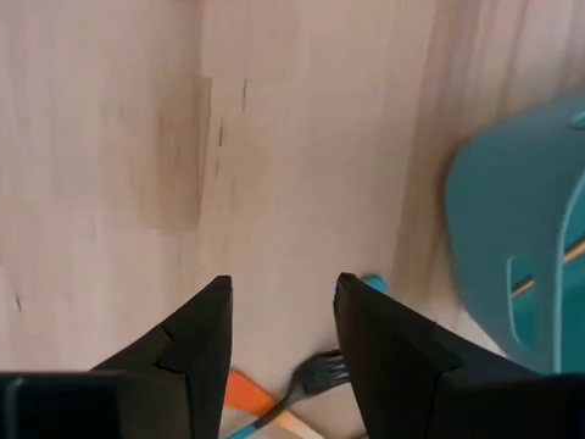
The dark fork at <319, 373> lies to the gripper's right.
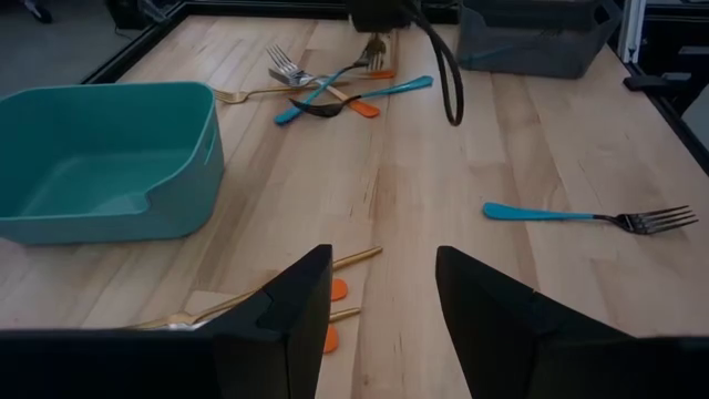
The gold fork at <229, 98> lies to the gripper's left.
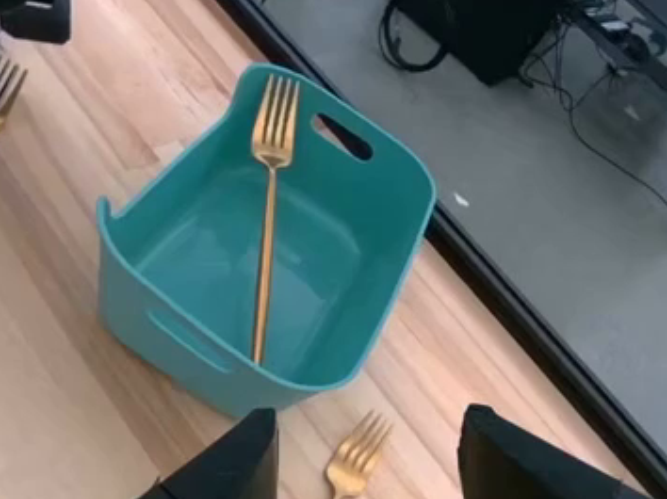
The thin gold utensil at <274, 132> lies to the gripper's left.
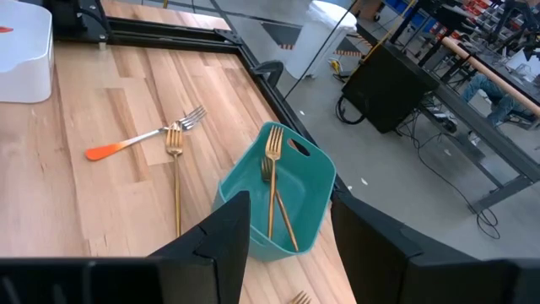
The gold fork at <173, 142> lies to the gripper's left.
